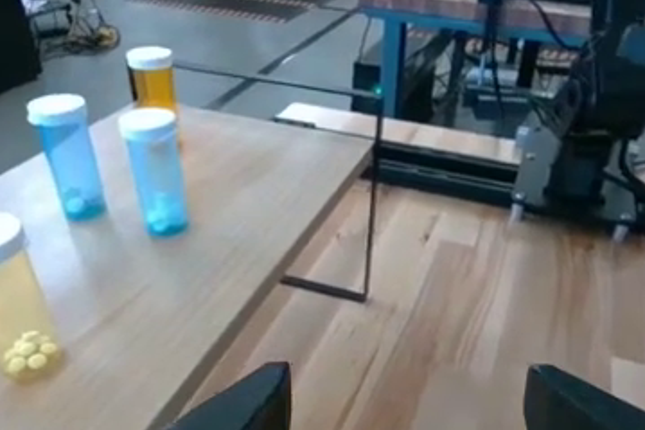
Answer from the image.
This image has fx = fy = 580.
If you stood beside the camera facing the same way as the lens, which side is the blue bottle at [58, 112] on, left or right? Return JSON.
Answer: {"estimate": "left"}
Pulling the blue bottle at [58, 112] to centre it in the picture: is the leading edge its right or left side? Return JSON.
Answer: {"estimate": "right"}
